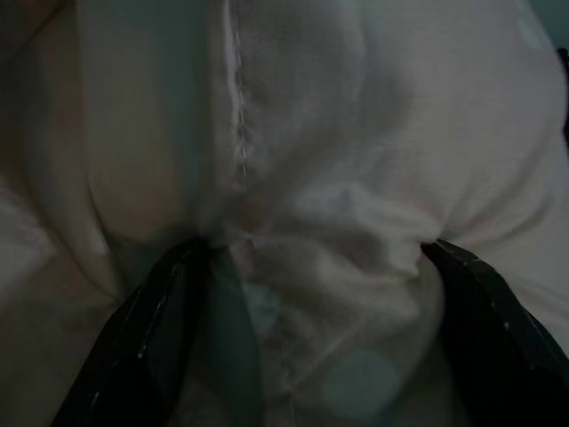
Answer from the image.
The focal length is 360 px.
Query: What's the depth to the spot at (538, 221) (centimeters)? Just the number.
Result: 11.4
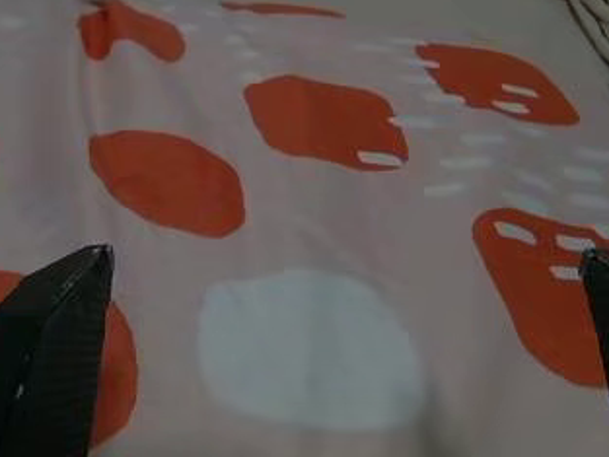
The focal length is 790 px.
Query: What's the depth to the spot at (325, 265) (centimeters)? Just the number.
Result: 23.1
